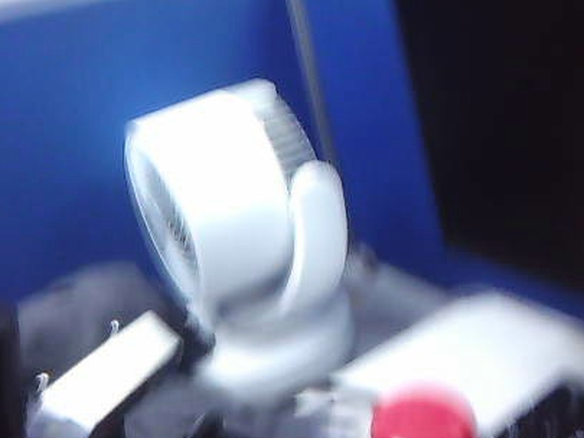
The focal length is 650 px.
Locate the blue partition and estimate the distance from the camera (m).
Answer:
(7, 144), 0.657 m

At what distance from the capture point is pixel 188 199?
550mm

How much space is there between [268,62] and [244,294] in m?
0.302

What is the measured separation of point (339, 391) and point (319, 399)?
0.064 feet

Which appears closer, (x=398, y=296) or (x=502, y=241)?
(x=502, y=241)

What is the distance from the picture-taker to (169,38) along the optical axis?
0.717 metres

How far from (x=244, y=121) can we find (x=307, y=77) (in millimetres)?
225

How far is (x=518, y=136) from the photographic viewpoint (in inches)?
14.59

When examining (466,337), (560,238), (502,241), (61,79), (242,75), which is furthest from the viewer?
(242,75)

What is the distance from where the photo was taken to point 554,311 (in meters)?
0.612

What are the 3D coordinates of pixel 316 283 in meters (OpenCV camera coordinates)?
(0.023, 0.060, 0.621)

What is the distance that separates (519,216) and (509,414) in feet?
0.484

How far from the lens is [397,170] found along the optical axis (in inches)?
28.29

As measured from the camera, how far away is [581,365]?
1.788 feet

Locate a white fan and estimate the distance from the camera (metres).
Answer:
[238, 231], 0.568 metres

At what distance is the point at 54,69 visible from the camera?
0.663m

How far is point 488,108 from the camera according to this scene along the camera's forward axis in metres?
0.379

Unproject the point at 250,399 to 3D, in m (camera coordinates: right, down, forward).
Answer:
(-0.038, 0.163, 0.605)

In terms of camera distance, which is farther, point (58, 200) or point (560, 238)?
point (58, 200)
